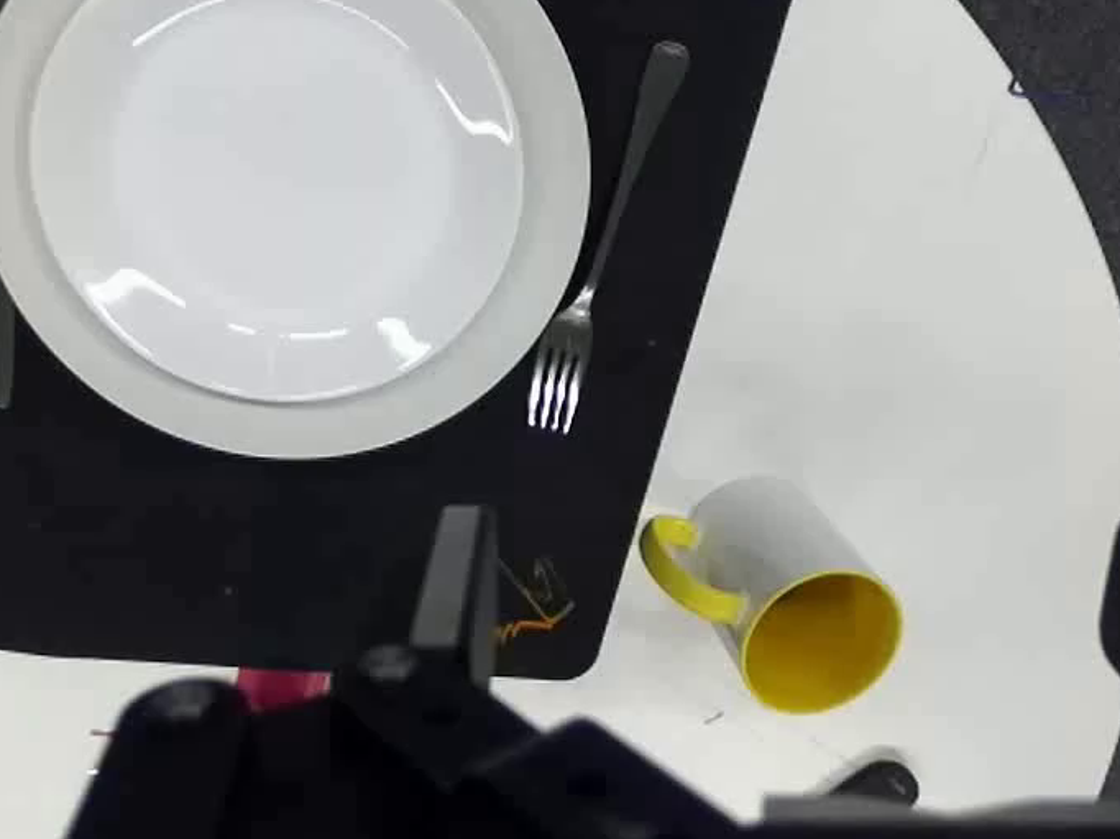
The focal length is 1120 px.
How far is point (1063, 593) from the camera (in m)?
0.686
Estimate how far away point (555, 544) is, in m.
0.581
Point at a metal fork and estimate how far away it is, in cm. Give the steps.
Location: (567, 337)
Endpoints: (541, 427), (665, 41)
Size in the image = sqrt((665 - 541)^2 + (427 - 41)^2) = 405 px
Physical size ≈ 18.7 cm
Depth = focal length * physical size / size in the image = 1120 * 18.7 / 405 = 51.7 cm
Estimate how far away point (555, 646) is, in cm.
60.8
